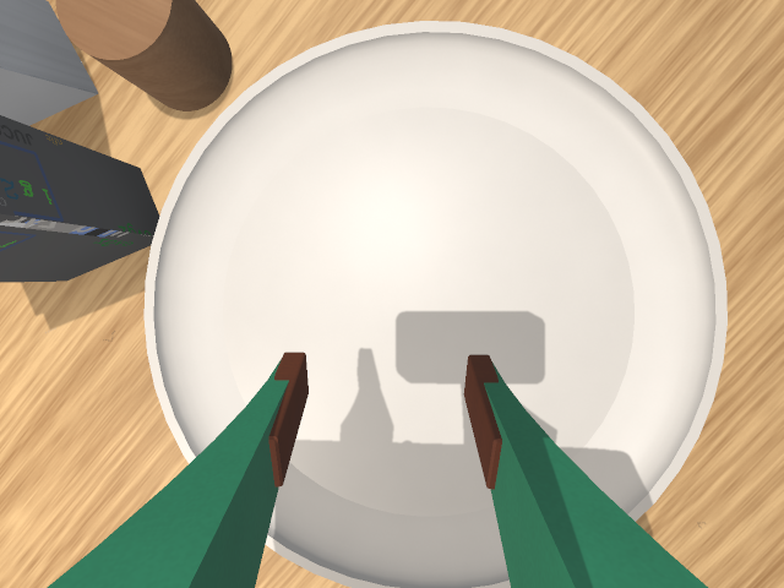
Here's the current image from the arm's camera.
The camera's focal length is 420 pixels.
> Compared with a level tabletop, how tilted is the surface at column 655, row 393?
roughly 21°
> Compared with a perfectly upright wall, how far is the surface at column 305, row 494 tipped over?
roughly 74°
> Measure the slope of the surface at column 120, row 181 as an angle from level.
roughly 90°
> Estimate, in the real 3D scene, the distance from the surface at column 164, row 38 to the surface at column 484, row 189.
roughly 14.1cm
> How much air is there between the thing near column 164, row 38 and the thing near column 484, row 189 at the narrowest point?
roughly 1.8cm
